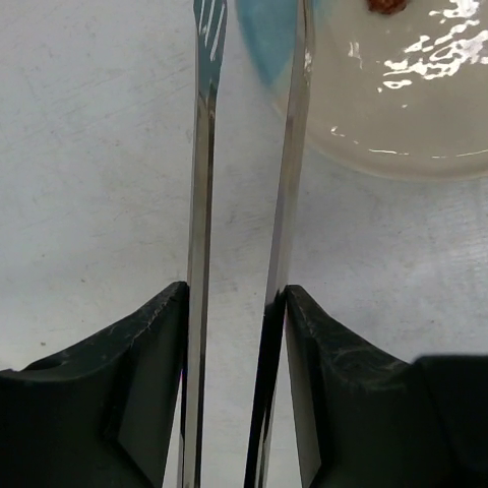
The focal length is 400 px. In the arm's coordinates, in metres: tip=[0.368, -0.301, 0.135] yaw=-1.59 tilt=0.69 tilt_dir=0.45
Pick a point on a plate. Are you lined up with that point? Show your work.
Plate: at (442, 88)
Going straight down, the gripper lands at: (308, 224)
Error right in the picture ≈ 0.070 m
Error up in the picture ≈ 0.078 m
Picture right, in the arm's axes = (cos(yaw), sin(yaw)) = (cos(-1.59), sin(-1.59)) = (-0.019, -1.000)
Picture up, in the arm's axes = (-sin(yaw), cos(yaw)) = (1.000, -0.019)
Move = error right · picture right + error up · picture up = 0.070 · (-0.019, -1.000) + 0.078 · (1.000, -0.019) = (0.077, -0.071) m
Goal = tip + move = (0.368, -0.301) + (0.077, -0.071) = (0.445, -0.372) m
Distance to move = √(0.077² + (-0.071)²) = 0.105 m
Lined up (within 0.02 m)? 0.105 ≥ 0.02, so no
